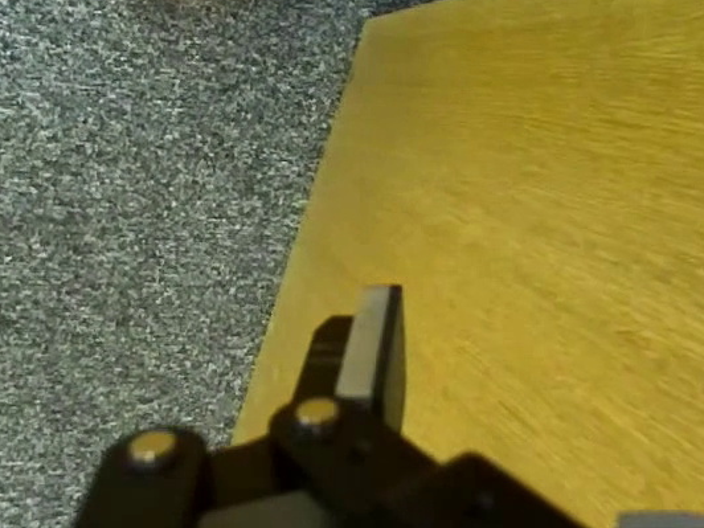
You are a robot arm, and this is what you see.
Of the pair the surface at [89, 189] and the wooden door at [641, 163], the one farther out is the surface at [89, 189].
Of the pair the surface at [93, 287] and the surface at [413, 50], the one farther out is the surface at [93, 287].
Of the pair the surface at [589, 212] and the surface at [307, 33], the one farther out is the surface at [307, 33].
